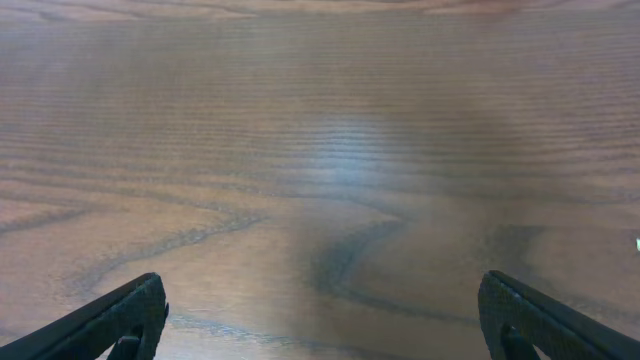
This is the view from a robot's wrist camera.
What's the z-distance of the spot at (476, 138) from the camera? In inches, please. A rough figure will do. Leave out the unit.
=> 8
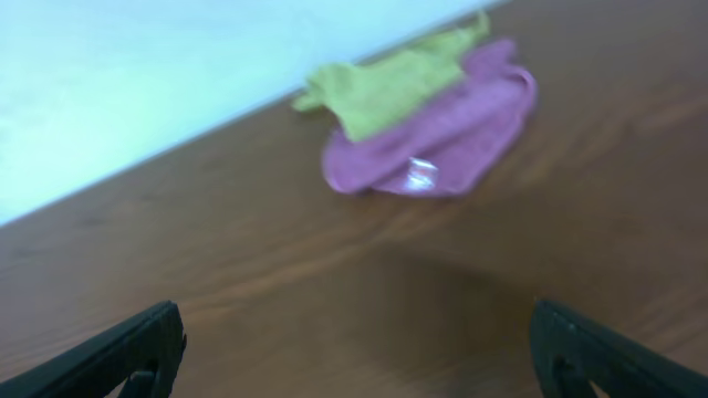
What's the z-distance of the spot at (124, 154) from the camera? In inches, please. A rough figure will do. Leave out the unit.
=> 23
